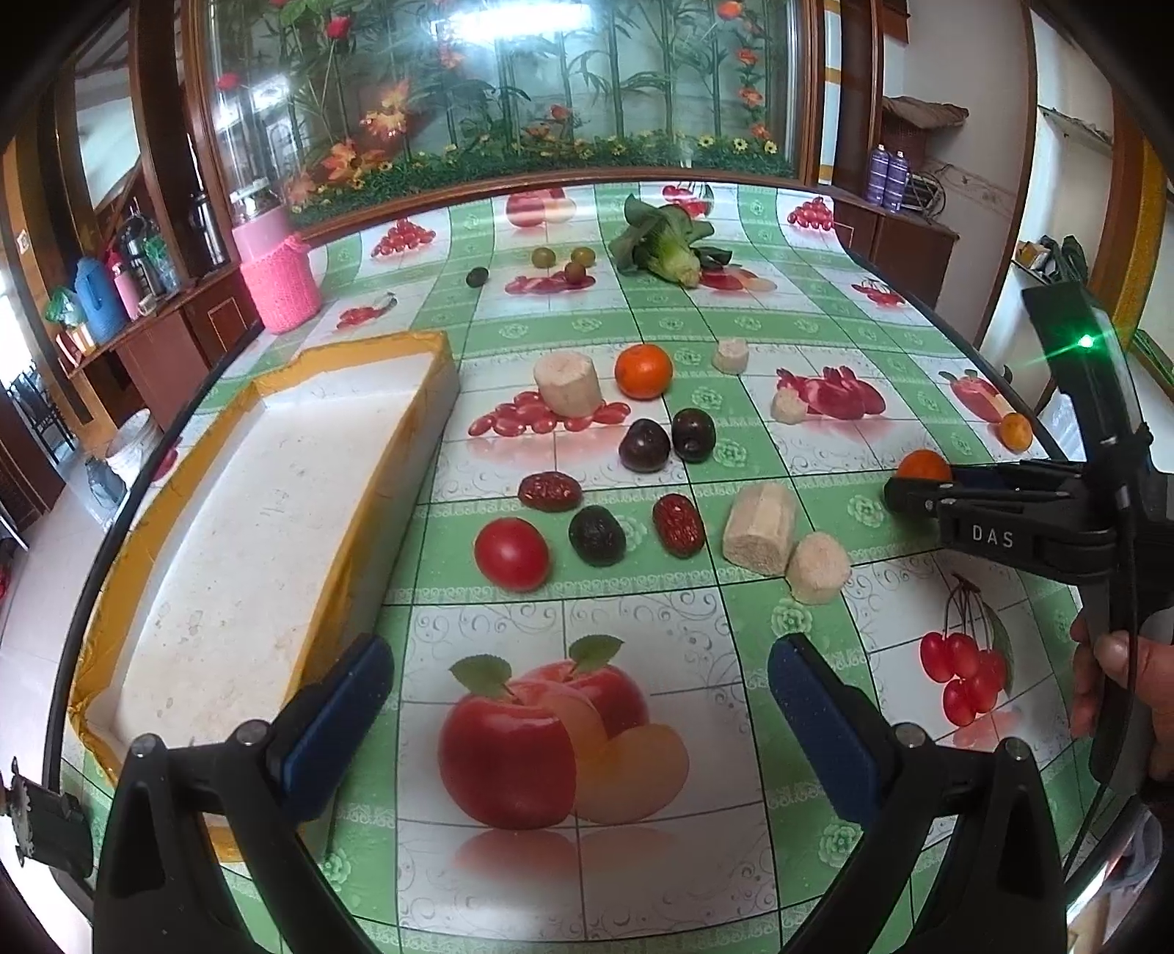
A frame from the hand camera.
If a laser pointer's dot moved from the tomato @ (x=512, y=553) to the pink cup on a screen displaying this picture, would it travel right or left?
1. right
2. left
2.
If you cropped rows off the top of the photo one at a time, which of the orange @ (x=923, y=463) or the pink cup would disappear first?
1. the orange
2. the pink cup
2.
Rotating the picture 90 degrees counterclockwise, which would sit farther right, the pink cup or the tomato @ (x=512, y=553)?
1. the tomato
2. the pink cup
1.
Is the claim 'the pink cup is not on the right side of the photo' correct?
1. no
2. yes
2.
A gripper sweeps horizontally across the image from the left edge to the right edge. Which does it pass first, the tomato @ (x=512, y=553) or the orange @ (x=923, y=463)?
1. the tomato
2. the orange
1.
